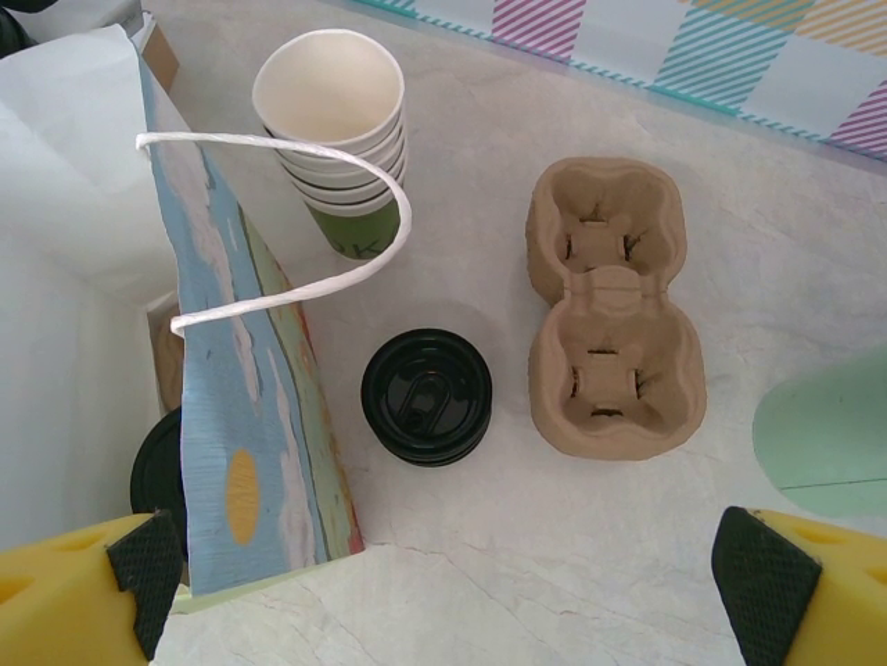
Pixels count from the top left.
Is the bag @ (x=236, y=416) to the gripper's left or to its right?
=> left
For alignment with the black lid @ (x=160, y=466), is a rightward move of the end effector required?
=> no
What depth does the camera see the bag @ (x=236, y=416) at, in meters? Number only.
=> 0.19
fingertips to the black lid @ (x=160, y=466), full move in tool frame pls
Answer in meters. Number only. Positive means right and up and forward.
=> (-0.15, -0.12, 0.16)
